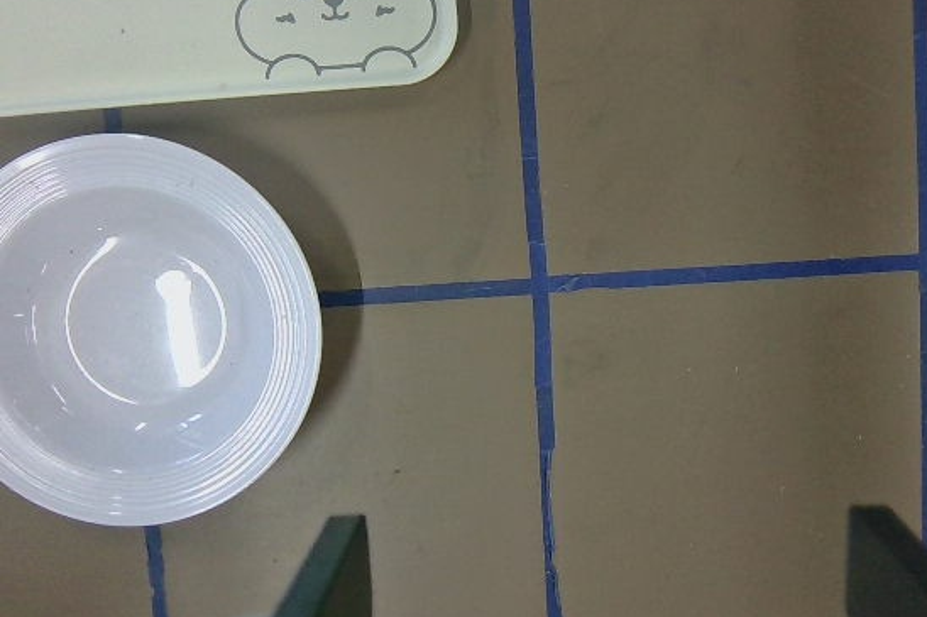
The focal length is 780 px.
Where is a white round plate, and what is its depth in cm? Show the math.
Pixel: (159, 305)
Opposite edges: (160, 141), (160, 523)
Apparent span = 523 - 141 = 382 px
Physical span ≈ 22.2 cm
Distance from the camera = focal length * physical span / apparent span = 780 * 22.2 / 382 = 45.3 cm
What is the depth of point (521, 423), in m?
0.483
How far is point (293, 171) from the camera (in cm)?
46.6
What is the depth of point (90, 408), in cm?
46.6
